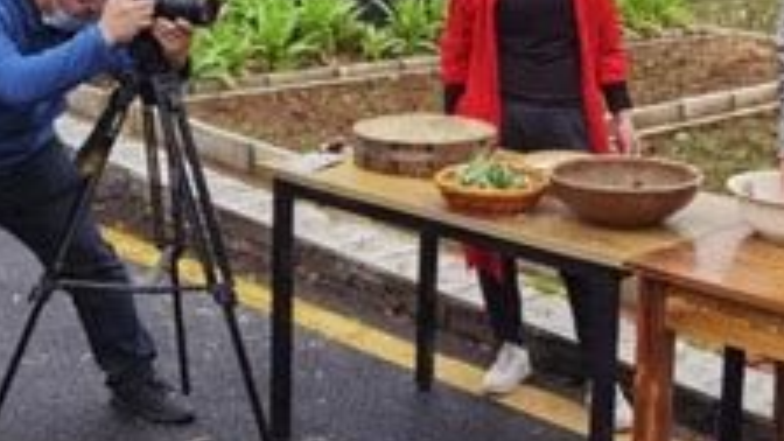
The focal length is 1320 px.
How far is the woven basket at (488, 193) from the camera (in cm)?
307.8
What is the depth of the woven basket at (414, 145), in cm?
349.4
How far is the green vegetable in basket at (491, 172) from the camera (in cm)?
314.6
